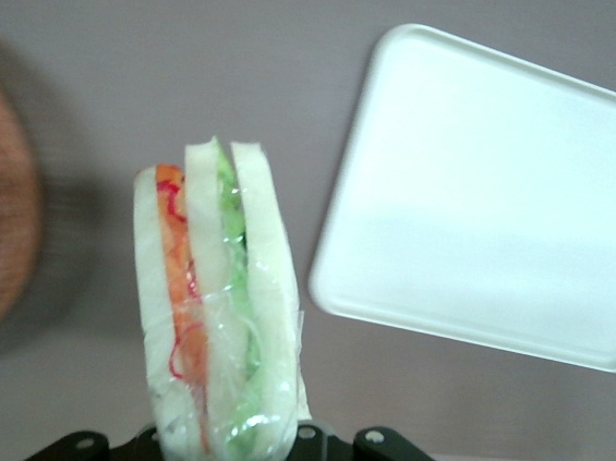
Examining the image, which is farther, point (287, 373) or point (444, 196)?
point (444, 196)

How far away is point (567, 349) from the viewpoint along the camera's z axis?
45.4 cm

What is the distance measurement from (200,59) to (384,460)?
13.32 inches

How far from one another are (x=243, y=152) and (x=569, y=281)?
1.389 ft

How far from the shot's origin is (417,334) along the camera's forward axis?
0.430 metres

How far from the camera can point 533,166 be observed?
40.7cm

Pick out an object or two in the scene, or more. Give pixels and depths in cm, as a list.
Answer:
- tray (493, 195): 40.7 cm
- sandwich (215, 294): 10.8 cm

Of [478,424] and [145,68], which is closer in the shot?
[145,68]

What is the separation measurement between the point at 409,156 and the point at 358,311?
0.155 m

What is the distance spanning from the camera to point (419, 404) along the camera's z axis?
1.467 feet

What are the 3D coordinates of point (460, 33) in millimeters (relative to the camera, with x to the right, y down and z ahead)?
(135, -175, 376)

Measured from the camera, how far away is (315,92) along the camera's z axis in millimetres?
370

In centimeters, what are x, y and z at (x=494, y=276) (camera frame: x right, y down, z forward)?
(18.6, 4.6, 42.5)

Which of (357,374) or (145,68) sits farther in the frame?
(357,374)

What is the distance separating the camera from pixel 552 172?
1.347ft

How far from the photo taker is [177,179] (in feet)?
0.405

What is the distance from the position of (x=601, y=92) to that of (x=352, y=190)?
0.253 m

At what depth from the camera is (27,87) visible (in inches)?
13.29
